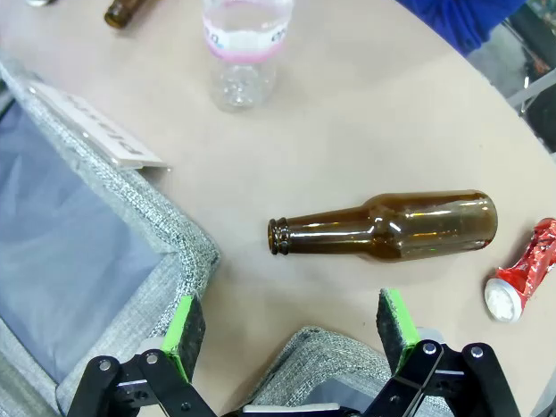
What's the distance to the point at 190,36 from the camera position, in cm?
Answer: 27.4 centimeters
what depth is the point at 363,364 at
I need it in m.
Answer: 0.237 meters
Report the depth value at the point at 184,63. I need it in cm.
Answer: 26.9 centimeters
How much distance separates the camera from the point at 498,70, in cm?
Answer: 132.6 centimeters
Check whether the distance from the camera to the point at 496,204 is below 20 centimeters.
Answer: No
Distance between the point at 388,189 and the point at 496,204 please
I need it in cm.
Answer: 13.9 centimeters
